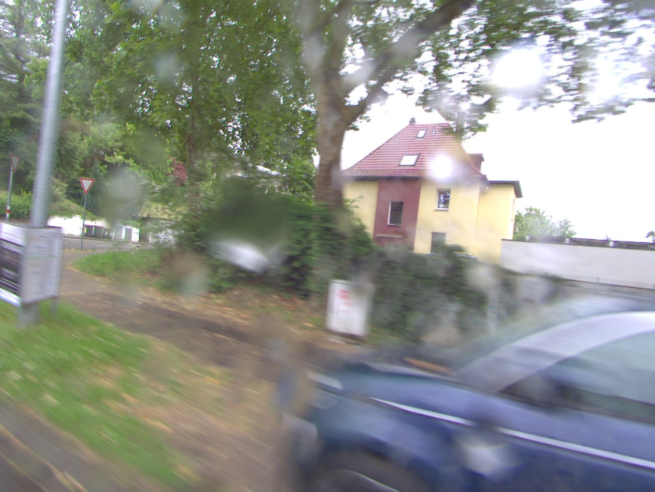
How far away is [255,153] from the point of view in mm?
9370

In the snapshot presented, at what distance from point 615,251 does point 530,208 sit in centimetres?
2900

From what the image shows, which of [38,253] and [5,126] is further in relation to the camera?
[5,126]

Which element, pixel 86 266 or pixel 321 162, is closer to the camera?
pixel 321 162

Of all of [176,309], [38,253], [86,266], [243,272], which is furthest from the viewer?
[86,266]

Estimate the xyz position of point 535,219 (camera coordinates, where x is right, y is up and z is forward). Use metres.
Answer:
(20.73, 2.47, 41.26)

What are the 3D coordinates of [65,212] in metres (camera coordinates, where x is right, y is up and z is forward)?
(-21.71, 2.66, 32.74)

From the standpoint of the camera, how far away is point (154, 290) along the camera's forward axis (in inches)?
375

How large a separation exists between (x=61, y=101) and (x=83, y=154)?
46167 millimetres

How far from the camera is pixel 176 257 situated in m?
11.7

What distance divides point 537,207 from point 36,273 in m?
49.4

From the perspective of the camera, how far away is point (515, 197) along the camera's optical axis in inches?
1152

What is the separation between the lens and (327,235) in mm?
8266

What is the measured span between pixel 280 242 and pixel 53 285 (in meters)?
6.01

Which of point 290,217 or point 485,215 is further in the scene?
point 485,215

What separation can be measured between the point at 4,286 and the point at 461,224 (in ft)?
87.0

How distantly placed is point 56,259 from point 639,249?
21826 millimetres

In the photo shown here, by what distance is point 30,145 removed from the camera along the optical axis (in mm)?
33624

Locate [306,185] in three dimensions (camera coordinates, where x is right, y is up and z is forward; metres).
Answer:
(-0.92, 2.54, 17.85)

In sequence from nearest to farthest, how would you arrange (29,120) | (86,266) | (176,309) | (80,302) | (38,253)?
(38,253), (80,302), (176,309), (86,266), (29,120)

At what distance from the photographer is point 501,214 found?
27.3 metres

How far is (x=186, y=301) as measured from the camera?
8.73 metres

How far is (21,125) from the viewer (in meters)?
33.8
